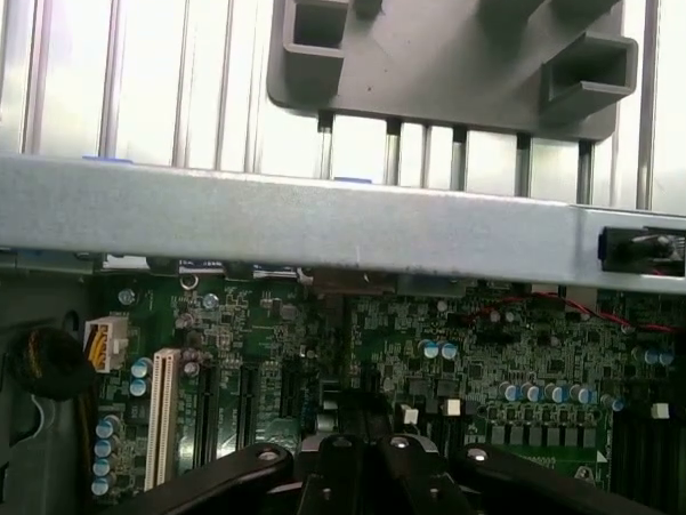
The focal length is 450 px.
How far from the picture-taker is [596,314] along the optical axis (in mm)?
244

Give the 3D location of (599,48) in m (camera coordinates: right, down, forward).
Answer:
(0.132, -0.108, 0.232)

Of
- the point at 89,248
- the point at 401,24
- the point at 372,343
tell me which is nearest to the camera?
the point at 89,248

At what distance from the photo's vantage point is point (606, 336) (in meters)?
0.250

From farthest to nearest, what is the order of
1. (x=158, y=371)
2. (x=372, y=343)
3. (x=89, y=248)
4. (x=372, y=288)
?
1. (x=372, y=343)
2. (x=158, y=371)
3. (x=372, y=288)
4. (x=89, y=248)

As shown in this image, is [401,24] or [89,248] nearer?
[89,248]

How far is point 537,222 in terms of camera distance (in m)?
0.089

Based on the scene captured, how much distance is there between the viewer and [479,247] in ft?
0.287

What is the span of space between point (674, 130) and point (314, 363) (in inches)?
10.41

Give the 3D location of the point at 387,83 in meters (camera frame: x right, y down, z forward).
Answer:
(0.025, -0.099, 0.257)

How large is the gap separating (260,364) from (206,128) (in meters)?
0.133

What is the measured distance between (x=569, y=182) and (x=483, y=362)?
0.123 meters

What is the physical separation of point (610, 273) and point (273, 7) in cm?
23.9

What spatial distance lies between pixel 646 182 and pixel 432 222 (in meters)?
0.260

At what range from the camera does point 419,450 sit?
104mm

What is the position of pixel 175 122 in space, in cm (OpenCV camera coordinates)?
(-9.3, -7.5, 24.8)

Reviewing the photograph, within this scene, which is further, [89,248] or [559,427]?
[559,427]

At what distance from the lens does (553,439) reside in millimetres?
238

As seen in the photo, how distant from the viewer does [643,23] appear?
0.284 meters

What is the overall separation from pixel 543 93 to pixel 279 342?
0.208 metres

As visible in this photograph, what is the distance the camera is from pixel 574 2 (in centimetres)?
26.5

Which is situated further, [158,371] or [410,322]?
[410,322]

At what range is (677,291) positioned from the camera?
9.4 centimetres
